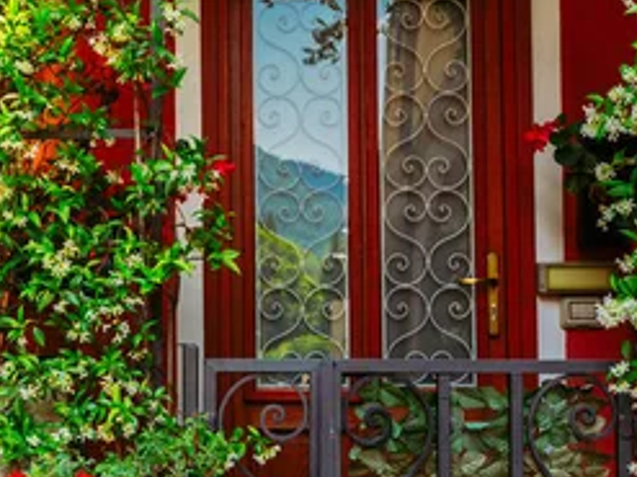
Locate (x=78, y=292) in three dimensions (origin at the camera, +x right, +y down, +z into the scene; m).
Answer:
(-0.80, 0.18, 6.44)

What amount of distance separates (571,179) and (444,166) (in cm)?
97

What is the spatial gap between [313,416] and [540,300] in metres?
2.40

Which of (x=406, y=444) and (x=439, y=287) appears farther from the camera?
(x=439, y=287)

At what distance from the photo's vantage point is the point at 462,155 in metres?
7.98

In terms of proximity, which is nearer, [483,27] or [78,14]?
[78,14]

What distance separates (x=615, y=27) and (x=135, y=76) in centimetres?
238

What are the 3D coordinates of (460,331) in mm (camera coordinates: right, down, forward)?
(569, 374, 7931)

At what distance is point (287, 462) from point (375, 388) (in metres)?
1.90

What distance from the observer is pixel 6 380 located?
6461mm

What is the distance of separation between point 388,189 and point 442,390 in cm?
238

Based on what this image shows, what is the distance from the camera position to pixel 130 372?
6.46 m

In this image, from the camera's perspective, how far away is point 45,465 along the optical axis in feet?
20.3

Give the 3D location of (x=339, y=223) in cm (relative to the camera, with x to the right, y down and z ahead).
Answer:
(8, -6, 791)

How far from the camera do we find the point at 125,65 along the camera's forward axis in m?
6.40

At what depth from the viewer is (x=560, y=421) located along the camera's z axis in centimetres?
581

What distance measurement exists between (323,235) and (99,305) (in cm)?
173

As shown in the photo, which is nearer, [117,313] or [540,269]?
[117,313]

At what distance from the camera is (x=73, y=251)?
642 centimetres

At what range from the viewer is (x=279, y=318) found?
309 inches

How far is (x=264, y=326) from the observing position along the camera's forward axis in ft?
25.7
